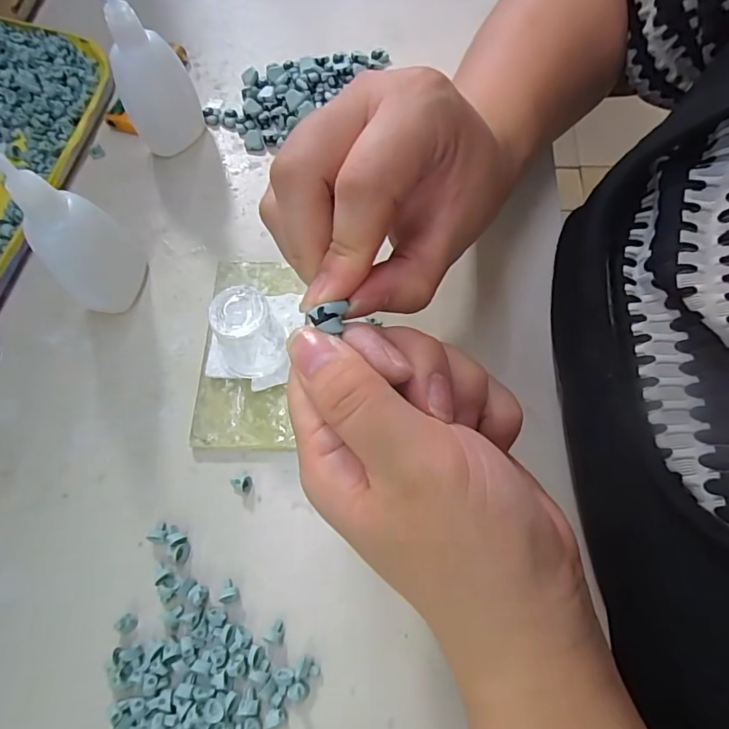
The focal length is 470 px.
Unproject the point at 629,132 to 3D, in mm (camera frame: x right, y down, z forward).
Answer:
(221, -194, 390)

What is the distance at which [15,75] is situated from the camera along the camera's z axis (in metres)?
0.307

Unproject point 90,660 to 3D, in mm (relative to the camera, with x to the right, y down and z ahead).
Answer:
(-118, 127, 200)

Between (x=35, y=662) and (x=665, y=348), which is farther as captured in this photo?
(x=35, y=662)

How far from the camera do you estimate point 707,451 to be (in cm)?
15.8

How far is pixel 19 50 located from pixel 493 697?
0.447 m

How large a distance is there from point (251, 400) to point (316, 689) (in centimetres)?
12.8

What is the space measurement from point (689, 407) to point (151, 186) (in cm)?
31.3

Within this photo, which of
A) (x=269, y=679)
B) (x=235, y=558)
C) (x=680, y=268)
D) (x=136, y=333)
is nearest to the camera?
(x=680, y=268)

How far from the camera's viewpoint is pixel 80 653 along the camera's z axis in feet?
0.663

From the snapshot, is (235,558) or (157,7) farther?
(157,7)

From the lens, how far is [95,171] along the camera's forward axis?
30.2 cm

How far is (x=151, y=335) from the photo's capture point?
0.257 metres

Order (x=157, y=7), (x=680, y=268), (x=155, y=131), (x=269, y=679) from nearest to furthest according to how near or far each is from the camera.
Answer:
(x=680, y=268), (x=269, y=679), (x=155, y=131), (x=157, y=7)

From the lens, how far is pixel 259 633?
7.78 inches

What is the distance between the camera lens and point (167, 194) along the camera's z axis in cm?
29.5

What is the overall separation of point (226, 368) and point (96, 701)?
0.150 m

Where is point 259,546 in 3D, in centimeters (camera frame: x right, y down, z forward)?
(-4.8, 8.3, 21.4)

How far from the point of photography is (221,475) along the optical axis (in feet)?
0.743

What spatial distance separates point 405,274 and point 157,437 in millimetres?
157

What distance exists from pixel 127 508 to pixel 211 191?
0.192 metres

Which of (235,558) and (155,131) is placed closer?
(235,558)

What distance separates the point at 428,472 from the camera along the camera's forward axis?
11.9cm
